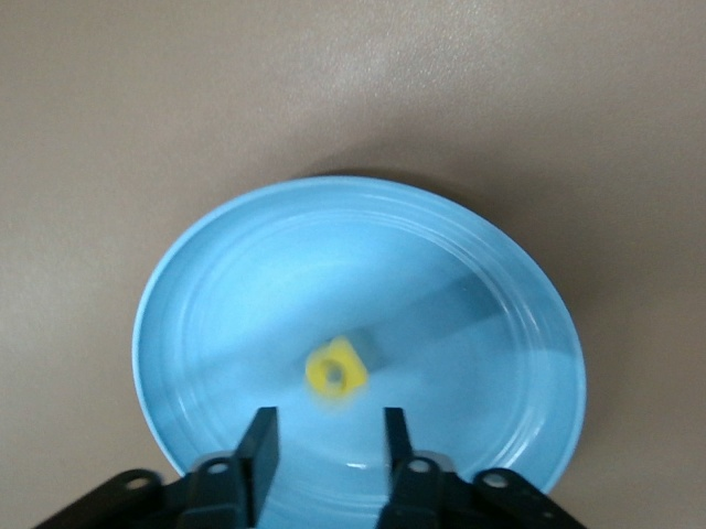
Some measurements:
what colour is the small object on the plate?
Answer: It's yellow.
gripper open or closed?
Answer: It's open, with a clear gap between the two fingers.
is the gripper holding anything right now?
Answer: No, there's nothing between its fingers.
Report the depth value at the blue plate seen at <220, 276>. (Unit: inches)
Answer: 7.4
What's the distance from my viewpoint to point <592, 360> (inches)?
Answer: 7.6
